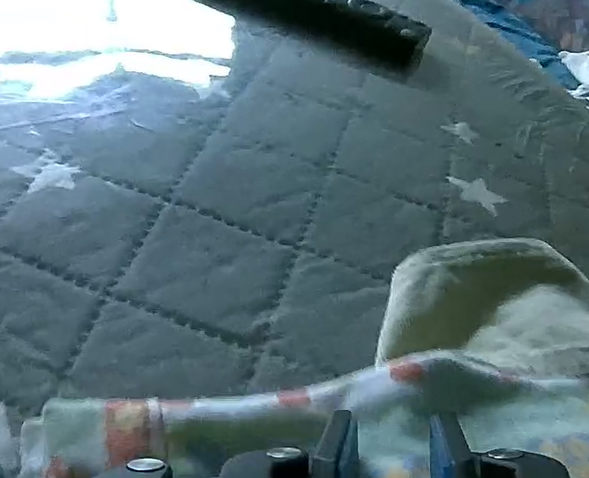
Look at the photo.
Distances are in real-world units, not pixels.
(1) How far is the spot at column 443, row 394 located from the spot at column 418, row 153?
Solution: ~16 centimeters
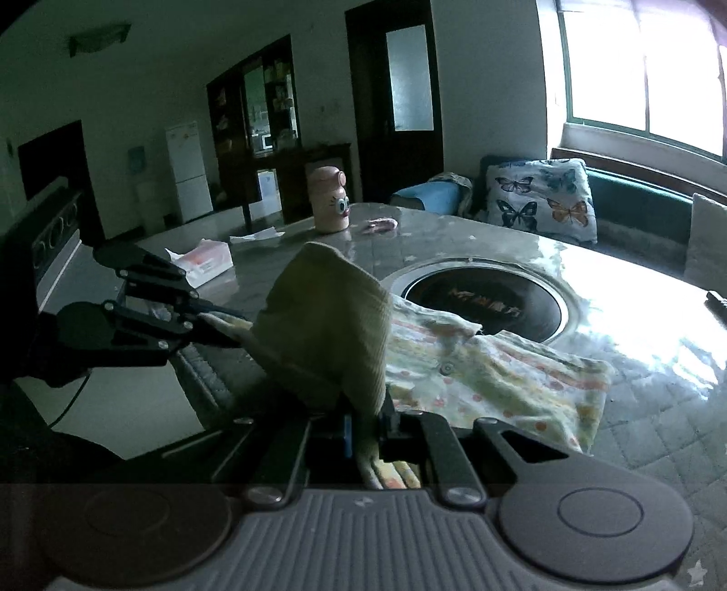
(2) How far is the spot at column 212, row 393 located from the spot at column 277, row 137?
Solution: ~375 centimeters
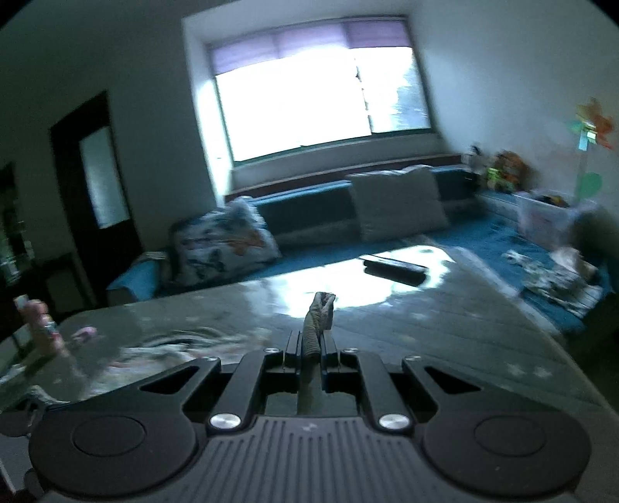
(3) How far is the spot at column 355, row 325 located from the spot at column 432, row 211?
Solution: ~159 centimeters
